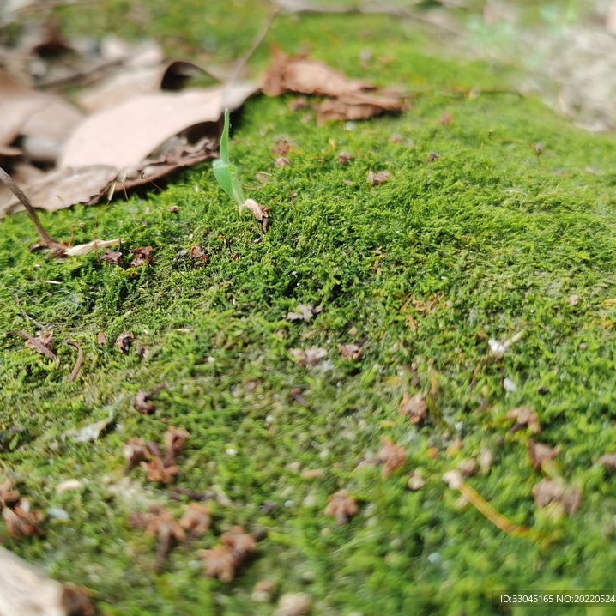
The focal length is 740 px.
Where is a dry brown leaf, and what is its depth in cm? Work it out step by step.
Location: (147, 124)
Edges: (59, 163), (252, 86)
Size in the image = sqrt((252 - 59)**2 + (163 - 86)**2) = 208 px
Actual size ~ 5.0 cm
Distance from the camera = focal length * actual size / size in the image = 740 * 5.0 / 208 = 17.8 cm
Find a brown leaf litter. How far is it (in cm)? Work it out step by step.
Location: (328, 87)
Edges: (266, 69), (401, 110)
Size in the image = sqrt((401 - 266)**2 + (110 - 69)**2) = 141 px
Actual size ~ 3.6 cm
Distance from the camera = focal length * actual size / size in the image = 740 * 3.6 / 141 = 18.9 cm
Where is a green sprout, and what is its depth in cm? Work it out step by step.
Location: (227, 168)
Edges: (225, 109), (238, 206)
Size in the image = sqrt((238 - 225)**2 + (206 - 109)**2) = 98 px
Actual size ~ 1.9 cm
Distance from the camera = focal length * actual size / size in the image = 740 * 1.9 / 98 = 14.3 cm
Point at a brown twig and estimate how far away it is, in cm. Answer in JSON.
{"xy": [11, 187], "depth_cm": 14.8}
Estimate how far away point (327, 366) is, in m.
0.132
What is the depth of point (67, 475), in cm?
12.4
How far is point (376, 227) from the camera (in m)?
0.145
